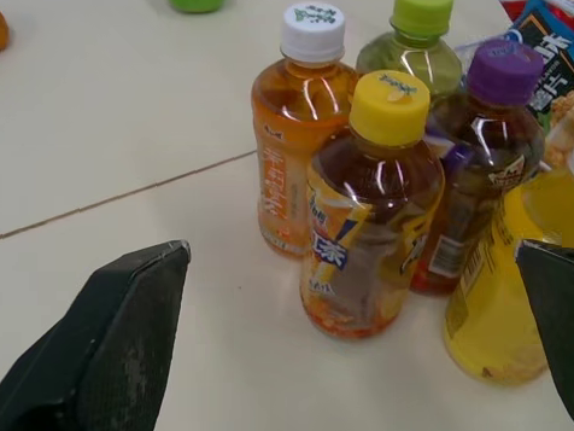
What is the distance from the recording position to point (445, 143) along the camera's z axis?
0.220 metres

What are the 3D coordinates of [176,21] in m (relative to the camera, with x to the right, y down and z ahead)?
(-0.122, -0.216, 0.526)

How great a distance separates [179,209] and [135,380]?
0.925 ft

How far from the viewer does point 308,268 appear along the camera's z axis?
0.253m

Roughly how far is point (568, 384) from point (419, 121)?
4.67 inches

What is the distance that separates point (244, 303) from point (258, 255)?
1.48 inches

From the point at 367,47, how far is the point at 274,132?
0.078 m

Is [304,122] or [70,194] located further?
[70,194]

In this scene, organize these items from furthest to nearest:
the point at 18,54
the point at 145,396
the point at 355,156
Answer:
1. the point at 18,54
2. the point at 355,156
3. the point at 145,396

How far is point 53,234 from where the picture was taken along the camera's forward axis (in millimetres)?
331

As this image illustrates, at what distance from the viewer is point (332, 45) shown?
0.721 ft

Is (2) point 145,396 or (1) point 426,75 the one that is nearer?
(2) point 145,396

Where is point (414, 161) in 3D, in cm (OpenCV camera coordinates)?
(5.4, -2.3, 19.7)

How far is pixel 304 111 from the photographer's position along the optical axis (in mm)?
230

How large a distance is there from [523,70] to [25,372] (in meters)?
0.201

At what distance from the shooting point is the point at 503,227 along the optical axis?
19.7 centimetres

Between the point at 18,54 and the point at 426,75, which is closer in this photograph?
the point at 426,75

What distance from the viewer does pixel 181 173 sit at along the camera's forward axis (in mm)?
370

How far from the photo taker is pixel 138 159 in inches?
14.97

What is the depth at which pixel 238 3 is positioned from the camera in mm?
555

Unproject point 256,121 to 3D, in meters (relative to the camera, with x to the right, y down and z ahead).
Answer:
(-0.016, -0.050, 0.251)

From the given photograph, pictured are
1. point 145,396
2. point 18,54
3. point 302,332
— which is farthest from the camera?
point 18,54
